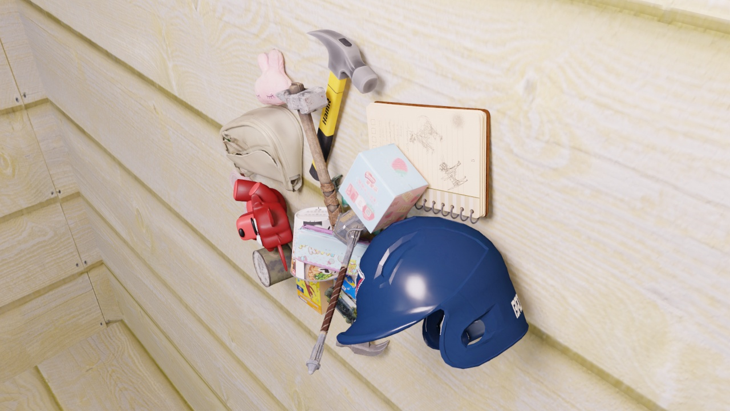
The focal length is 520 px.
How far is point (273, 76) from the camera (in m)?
0.986
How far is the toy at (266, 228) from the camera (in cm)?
112.5
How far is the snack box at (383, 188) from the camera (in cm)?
81.6
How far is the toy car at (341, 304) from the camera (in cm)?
117.0
